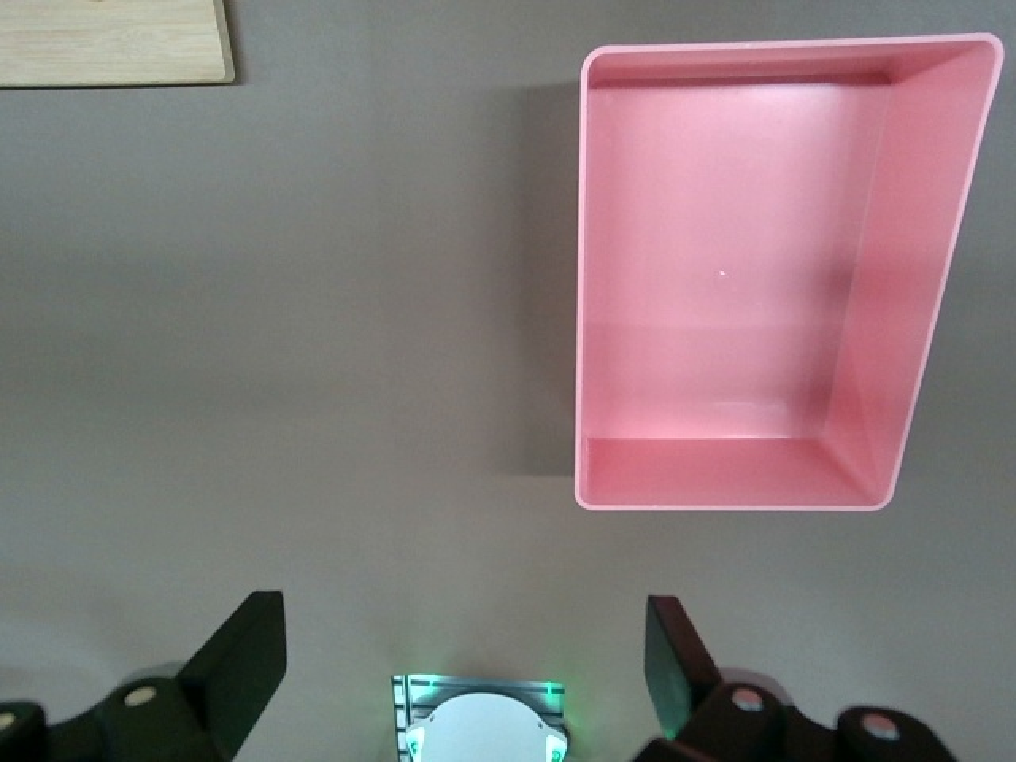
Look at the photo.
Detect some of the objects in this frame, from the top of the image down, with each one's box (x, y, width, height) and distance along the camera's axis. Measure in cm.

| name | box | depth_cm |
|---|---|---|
| wooden board | [0, 0, 235, 87] | 44.8 |
| pink plastic bin | [576, 35, 427, 475] | 48.6 |

